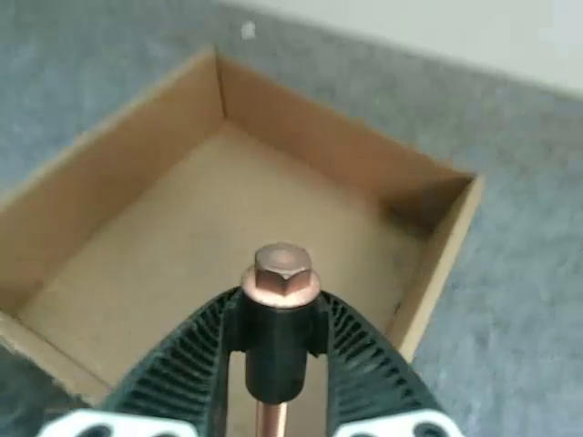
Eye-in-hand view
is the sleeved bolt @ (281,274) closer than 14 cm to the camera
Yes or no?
yes

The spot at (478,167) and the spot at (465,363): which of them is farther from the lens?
That's the spot at (478,167).

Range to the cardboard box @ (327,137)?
Its depth is about 22.4 cm.

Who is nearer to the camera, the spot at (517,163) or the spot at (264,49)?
The spot at (517,163) is closest.

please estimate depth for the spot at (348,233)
Its depth is about 22.9 cm.

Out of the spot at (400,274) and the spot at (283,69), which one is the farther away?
The spot at (283,69) sits farther back.

